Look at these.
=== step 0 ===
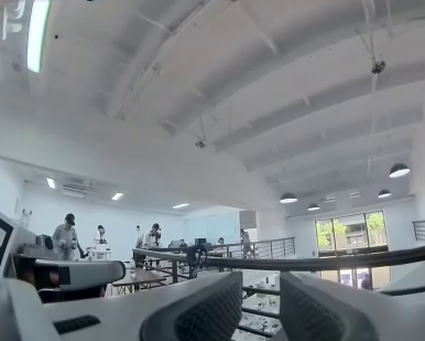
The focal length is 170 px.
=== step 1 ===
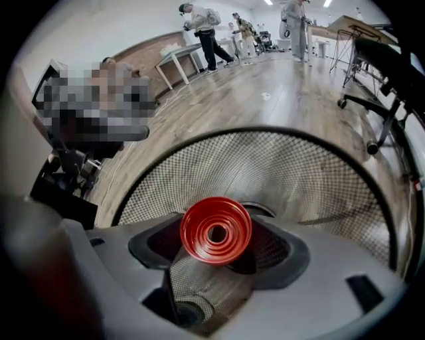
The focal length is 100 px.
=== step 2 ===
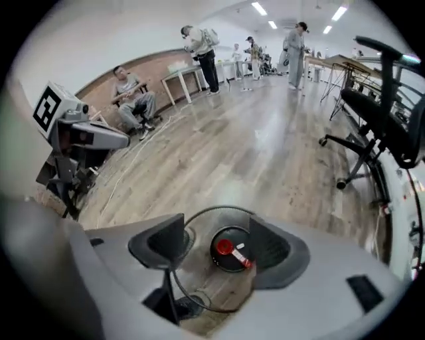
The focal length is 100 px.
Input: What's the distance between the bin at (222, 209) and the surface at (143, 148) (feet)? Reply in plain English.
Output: It comes to 4.0 ft.
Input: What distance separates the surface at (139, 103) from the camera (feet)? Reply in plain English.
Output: Close to 3.9 ft.
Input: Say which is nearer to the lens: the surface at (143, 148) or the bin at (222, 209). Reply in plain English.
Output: It's the bin at (222, 209).
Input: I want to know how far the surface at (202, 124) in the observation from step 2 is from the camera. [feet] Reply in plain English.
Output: Roughly 3.6 ft.
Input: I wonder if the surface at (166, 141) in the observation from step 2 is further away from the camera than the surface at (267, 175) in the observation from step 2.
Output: Yes
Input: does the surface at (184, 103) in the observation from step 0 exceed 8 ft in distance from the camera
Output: Yes
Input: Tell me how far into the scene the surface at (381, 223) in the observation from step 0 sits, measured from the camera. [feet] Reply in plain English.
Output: 11.4 ft or so.
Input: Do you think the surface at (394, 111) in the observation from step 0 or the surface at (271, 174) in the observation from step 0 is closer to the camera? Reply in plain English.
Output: The surface at (394, 111) in the observation from step 0, I think.
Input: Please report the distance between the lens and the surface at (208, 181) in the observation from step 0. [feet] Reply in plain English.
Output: I'd estimate 15.0 ft.
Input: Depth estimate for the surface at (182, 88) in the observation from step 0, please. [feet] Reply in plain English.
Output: I'd estimate 9.8 ft.
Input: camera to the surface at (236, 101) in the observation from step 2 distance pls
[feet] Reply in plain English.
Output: About 4.6 ft from the camera.
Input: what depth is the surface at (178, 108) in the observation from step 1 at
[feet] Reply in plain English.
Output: The surface at (178, 108) in the observation from step 1 sits about 3.1 ft away.
